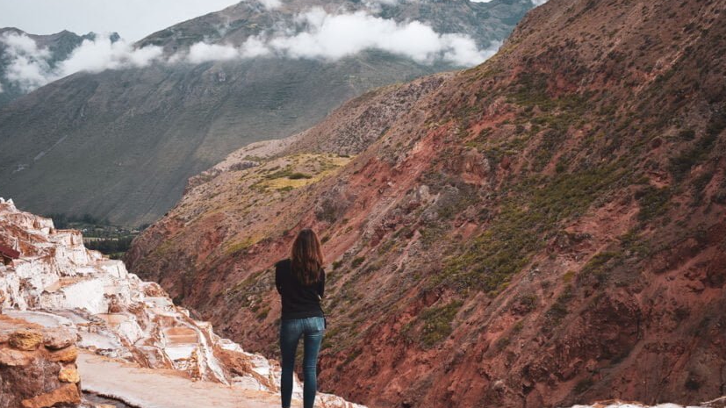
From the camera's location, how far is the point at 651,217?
2427 centimetres

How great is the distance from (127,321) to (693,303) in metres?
19.1

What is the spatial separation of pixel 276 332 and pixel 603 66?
29078 mm

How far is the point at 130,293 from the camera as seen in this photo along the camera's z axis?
26314 millimetres

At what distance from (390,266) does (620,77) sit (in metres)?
19.0

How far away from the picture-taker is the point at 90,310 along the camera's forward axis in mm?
20622

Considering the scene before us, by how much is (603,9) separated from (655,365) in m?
34.8

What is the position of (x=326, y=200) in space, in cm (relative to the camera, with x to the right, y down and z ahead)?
(-358, -34, 5482)

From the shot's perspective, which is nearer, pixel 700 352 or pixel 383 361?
pixel 700 352

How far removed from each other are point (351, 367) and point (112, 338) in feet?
61.3

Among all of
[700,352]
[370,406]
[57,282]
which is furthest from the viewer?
[370,406]

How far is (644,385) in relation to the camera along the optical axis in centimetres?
1886

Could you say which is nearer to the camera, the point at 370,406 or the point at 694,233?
the point at 694,233

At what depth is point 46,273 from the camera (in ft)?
69.6

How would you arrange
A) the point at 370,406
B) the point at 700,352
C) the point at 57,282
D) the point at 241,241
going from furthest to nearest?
1. the point at 241,241
2. the point at 370,406
3. the point at 57,282
4. the point at 700,352

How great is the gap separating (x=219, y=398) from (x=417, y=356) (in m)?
21.4

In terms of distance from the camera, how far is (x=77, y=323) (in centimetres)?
1526

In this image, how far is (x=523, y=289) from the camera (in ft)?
85.8

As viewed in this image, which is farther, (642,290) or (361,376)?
(361,376)

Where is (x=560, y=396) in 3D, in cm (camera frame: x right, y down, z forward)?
(736, 717, 2136)

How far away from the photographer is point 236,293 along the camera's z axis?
5242 cm

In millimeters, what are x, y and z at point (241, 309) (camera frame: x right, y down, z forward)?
(-10283, 8929, 48008)

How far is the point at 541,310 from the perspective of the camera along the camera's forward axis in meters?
24.5
